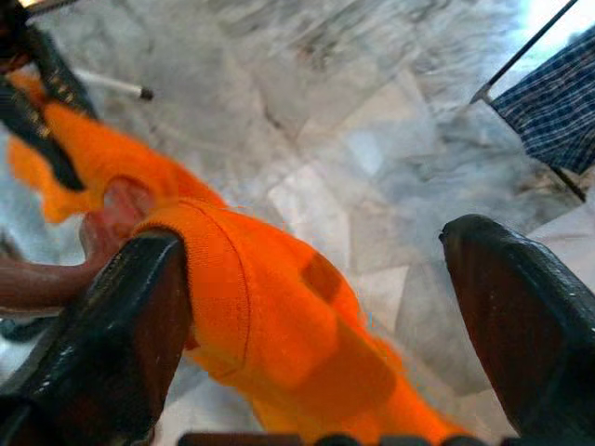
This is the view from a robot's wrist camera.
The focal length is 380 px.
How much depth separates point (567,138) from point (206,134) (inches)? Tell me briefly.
Close to 14.3 inches.
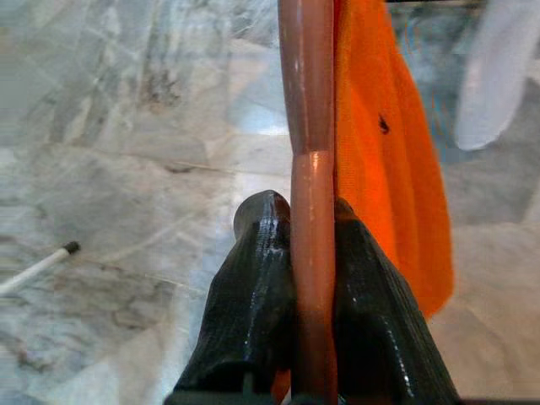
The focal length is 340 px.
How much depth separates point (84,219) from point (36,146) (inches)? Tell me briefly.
Close to 6.0 inches.
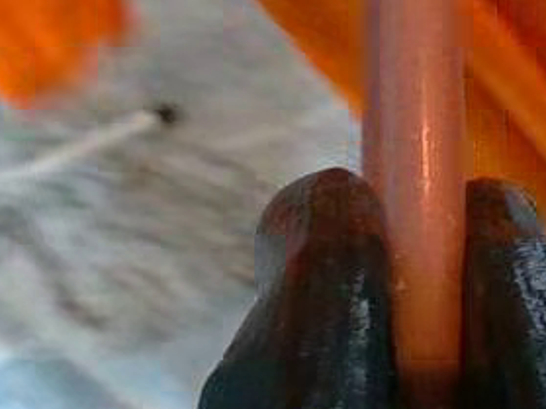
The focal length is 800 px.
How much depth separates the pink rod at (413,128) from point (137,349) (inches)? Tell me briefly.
Close to 32.2 inches.
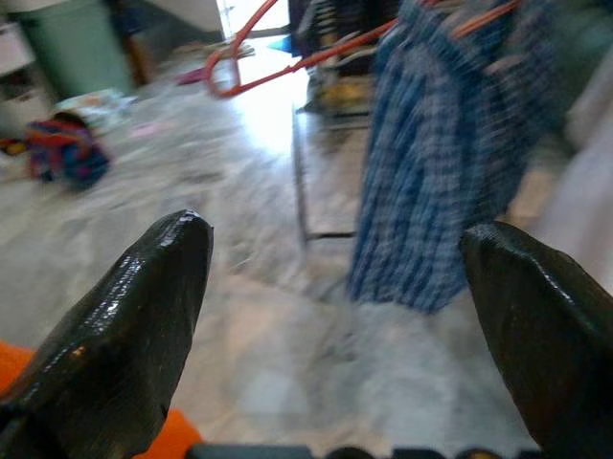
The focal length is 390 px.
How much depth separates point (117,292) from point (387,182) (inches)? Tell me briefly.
Close to 14.7 inches.
